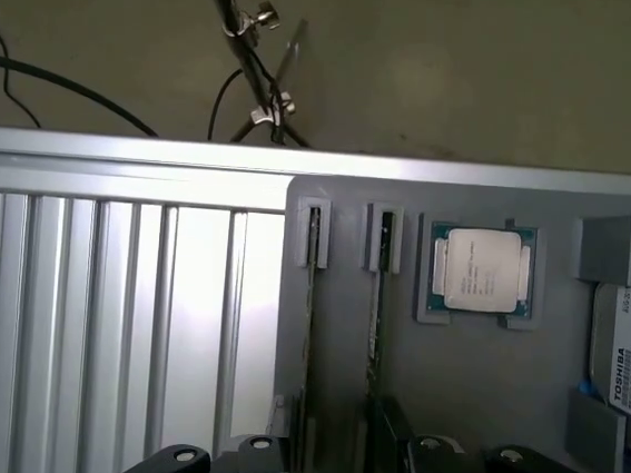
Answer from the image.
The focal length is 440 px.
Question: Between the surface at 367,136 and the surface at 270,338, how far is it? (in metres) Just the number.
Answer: 0.931

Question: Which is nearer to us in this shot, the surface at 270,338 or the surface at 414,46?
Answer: surface at 270,338

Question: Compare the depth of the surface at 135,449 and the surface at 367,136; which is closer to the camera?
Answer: surface at 135,449

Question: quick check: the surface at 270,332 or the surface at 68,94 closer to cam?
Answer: surface at 270,332

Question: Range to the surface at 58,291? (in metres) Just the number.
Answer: 0.246

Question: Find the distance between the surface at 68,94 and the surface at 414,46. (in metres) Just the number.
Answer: 0.892

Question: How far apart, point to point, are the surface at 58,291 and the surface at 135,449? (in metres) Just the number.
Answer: 0.101

